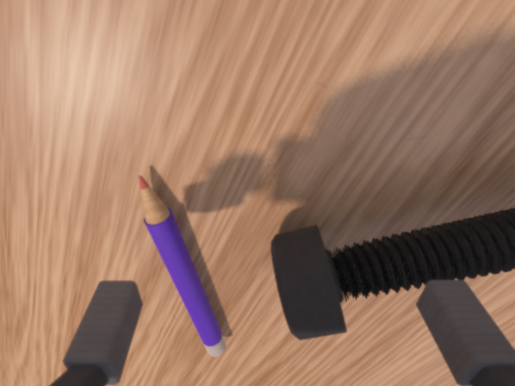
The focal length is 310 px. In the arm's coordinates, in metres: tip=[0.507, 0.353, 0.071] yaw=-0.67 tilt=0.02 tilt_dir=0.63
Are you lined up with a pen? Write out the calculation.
Pen: at (181, 268)
Where the gripper would land: (269, 213)
Offset right in the picture ≈ -0.036 m
Offset up in the picture ≈ -0.019 m
Picture right, in the arm's axes = (cos(yaw), sin(yaw)) = (cos(-0.67), sin(-0.67)) = (0.784, -0.621)
Picture up, in the arm's axes = (-sin(yaw), cos(yaw)) = (0.621, 0.784)
Move = offset right × picture right + offset up × picture up = -0.036 × (0.784, -0.621) + (-0.019) × (0.621, 0.784) = (-0.040, 0.007) m
New position = tip + move = (0.507, 0.353) + (-0.040, 0.007) = (0.467, 0.360) m
Distance to move = √((-0.040)² + 0.007²) = 0.041 m
Lined up (within 0.02 m)? 0.041 ≥ 0.02, so no
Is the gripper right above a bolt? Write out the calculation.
Bolt: at (382, 266)
Where the gripper would land: (269, 213)
Offset right in the picture ≈ 0.036 m
Offset up in the picture ≈ -0.005 m
Picture right, in the arm's axes = (cos(yaw), sin(yaw)) = (cos(-0.67), sin(-0.67)) = (0.784, -0.621)
Picture up, in the arm's axes = (-sin(yaw), cos(yaw)) = (0.621, 0.784)
Move = offset right × picture right + offset up × picture up = 0.036 × (0.784, -0.621) + (-0.005) × (0.621, 0.784) = (0.025, -0.026) m
New position = tip + move = (0.507, 0.353) + (0.025, -0.026) = (0.532, 0.327) m
Distance to move = √(0.025² + (-0.026)²) = 0.036 m
Lined up (within 0.02 m)? 0.036 ≥ 0.02, so no
